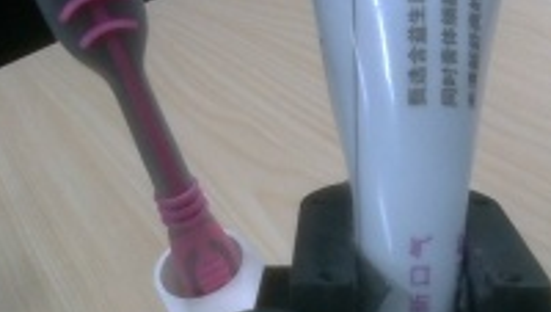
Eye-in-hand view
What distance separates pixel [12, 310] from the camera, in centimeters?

28.3

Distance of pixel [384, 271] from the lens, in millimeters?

80

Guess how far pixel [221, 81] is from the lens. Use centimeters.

39.5

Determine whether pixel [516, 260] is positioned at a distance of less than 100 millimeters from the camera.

yes

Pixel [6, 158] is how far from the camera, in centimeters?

38.5

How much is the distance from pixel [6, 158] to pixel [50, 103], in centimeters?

5.6

